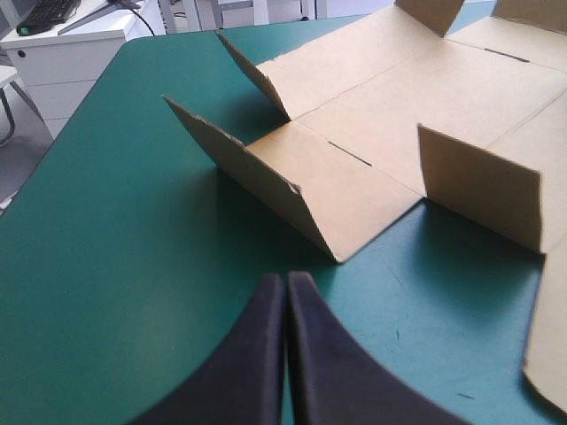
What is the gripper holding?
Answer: The gripper isn't holding anything that can be seen.
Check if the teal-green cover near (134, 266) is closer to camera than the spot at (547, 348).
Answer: nope
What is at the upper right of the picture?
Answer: It is a partly folded sheet of brown cardboard with raised flaps.
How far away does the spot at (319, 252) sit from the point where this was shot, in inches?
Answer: 13.7
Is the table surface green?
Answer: Yes, the table surface is dark green.
